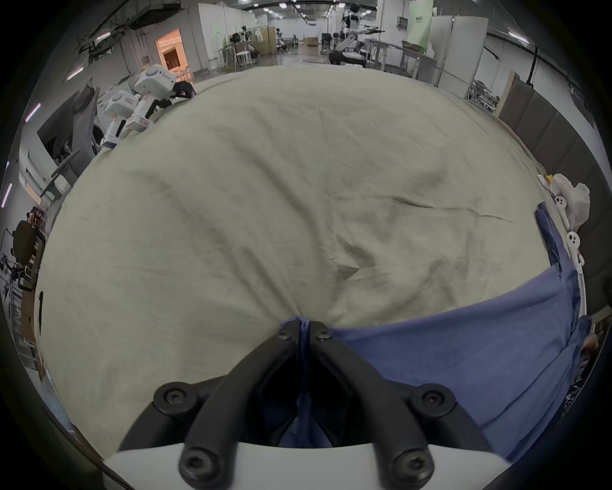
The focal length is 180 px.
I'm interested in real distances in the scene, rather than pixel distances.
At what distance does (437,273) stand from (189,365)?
178 millimetres

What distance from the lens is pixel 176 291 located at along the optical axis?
10.1 cm

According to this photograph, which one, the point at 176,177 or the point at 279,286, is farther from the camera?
the point at 176,177

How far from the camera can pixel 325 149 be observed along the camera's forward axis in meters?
0.162

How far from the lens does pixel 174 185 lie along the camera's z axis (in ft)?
0.488

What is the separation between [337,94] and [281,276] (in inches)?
13.38

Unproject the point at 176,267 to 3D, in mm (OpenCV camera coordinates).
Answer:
(-95, 16, 109)

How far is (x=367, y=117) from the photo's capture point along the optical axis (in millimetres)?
204

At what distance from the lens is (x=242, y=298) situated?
0.100 meters

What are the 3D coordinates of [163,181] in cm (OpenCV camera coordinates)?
(-16.0, -7.1, 15.3)

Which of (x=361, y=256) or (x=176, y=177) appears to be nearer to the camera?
(x=361, y=256)

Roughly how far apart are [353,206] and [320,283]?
2.45 inches

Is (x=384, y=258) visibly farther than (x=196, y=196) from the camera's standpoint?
No

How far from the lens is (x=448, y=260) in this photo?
10.9 centimetres

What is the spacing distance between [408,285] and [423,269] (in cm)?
1.9

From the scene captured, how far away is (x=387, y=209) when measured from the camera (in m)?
0.128

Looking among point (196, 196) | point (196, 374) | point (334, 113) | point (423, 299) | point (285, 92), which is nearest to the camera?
point (196, 374)

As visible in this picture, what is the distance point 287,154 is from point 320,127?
67 millimetres

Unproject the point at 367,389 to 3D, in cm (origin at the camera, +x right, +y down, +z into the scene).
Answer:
(2.3, 5.4, 5.1)

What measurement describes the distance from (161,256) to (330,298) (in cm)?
13.1

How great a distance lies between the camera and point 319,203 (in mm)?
130

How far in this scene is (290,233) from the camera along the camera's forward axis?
11.9cm

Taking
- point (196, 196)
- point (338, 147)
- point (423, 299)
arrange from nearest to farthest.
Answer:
point (423, 299), point (196, 196), point (338, 147)
